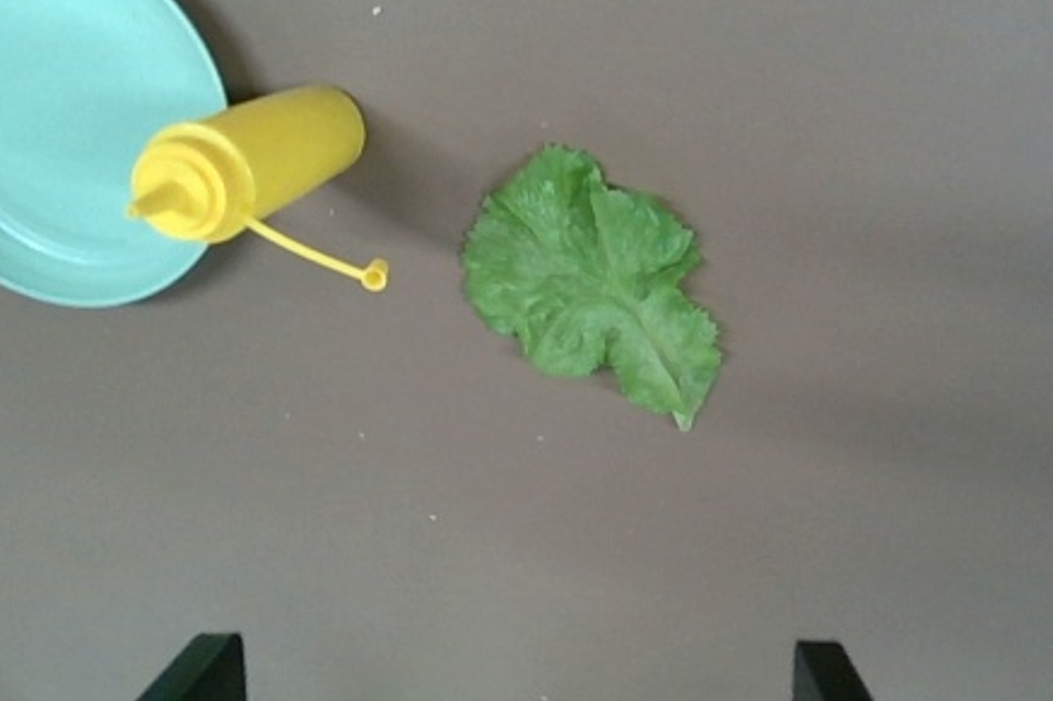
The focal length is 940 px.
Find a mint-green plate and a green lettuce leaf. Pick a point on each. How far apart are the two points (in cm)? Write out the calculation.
Mint-green plate: pixel (30, 54), depth ≈ 48.3 cm
Green lettuce leaf: pixel (574, 258), depth ≈ 48.6 cm
Difference across the image ≈ 30.4 cm
Depth difference = 48.6 − 48.3 = 0.3 cm
Total distance = √(difference across the image² + depth difference²) = √(30.4² + 0.3²) = 30.4 cm
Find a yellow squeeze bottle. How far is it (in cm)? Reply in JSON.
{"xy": [210, 174], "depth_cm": 34.6}
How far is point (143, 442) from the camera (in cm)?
57.1
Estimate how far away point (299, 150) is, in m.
0.403
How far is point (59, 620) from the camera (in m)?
0.630
